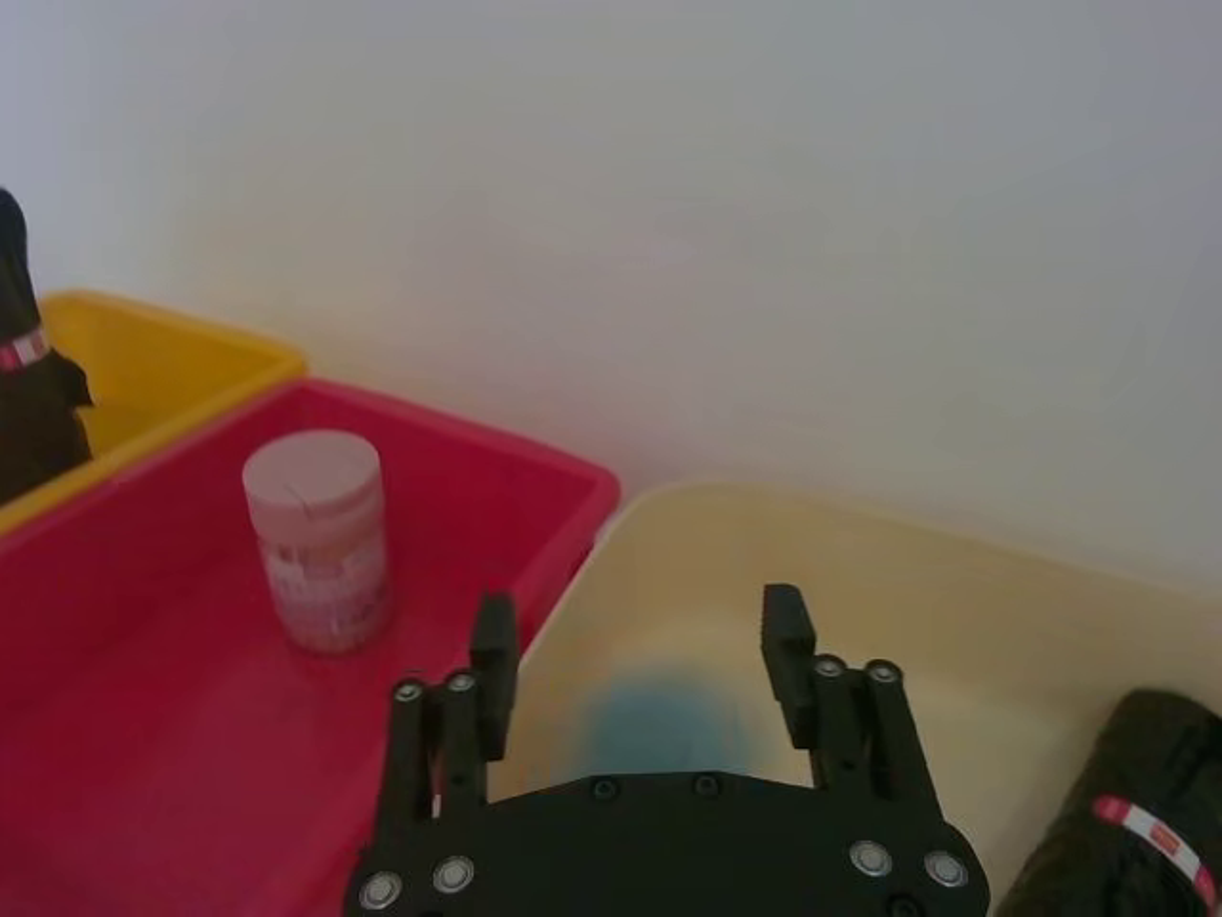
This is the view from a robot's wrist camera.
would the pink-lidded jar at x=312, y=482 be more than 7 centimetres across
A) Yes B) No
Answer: B)
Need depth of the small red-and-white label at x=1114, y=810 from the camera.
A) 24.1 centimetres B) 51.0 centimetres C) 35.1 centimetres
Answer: A)
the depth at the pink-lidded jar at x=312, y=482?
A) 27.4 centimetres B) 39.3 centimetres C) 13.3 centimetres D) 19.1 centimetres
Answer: A)
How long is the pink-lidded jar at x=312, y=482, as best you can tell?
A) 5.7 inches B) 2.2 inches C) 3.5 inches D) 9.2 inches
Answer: C)
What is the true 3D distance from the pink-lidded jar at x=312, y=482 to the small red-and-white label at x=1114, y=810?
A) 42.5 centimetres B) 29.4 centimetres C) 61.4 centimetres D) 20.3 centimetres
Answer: B)
